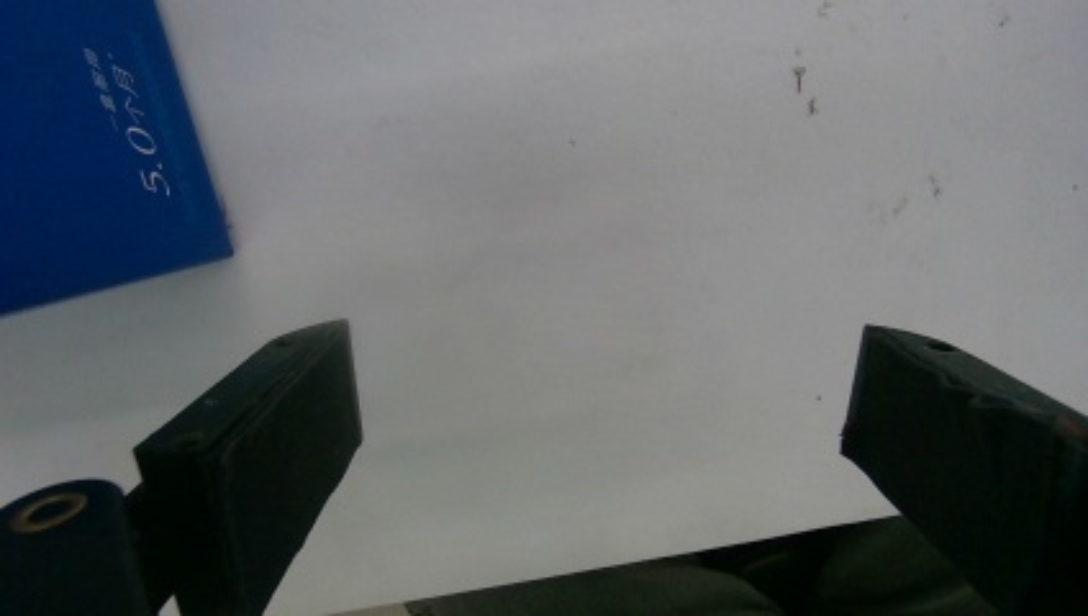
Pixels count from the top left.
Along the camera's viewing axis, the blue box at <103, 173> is 0.123 m out.
